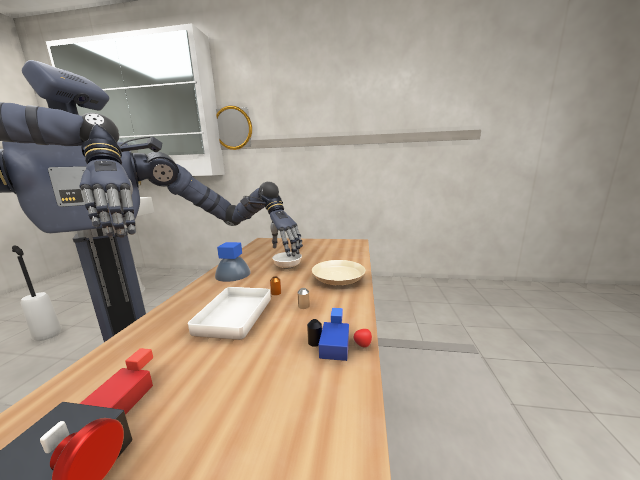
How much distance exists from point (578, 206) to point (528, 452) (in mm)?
2298

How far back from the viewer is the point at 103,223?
18.63 inches

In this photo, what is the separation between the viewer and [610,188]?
225.7 cm

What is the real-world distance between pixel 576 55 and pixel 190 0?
10.846 feet

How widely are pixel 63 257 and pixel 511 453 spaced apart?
14.575 feet

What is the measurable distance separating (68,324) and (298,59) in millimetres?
2946

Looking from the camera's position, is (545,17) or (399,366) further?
(545,17)

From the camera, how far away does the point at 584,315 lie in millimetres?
1983

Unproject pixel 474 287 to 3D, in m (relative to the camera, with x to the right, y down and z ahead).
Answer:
(1.481, 0.455, 2.480)

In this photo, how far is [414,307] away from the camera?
7.088 feet

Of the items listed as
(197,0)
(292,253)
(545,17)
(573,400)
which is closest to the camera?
(292,253)

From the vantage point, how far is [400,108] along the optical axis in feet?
7.663

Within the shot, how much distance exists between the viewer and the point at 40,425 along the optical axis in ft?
0.967

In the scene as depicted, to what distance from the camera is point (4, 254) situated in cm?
261.1

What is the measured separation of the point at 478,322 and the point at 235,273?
1.911m

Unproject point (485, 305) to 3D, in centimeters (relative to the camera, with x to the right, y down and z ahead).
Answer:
(138.2, 54.7, 216.1)

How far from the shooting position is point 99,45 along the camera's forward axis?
233.5cm

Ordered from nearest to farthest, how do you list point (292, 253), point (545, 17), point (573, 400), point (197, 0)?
point (292, 253) → point (573, 400) → point (545, 17) → point (197, 0)

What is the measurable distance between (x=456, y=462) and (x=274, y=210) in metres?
1.181

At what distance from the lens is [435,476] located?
37.46 inches

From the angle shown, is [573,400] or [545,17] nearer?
[573,400]

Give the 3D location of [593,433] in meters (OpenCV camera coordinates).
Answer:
(1.189, 0.841, 1.125)

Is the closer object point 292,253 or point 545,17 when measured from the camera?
point 292,253
